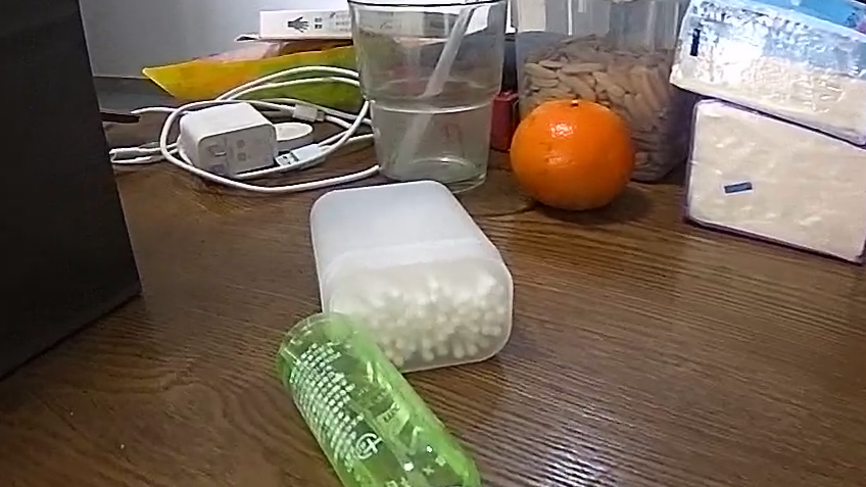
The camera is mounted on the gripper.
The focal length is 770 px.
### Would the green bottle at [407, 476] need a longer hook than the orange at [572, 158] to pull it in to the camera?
no

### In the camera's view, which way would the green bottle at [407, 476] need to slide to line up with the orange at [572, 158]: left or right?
right

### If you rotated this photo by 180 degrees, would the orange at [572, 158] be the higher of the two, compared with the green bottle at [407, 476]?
no

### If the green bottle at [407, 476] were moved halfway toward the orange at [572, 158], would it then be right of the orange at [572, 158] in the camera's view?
no

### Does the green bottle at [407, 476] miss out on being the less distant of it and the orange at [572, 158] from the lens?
no

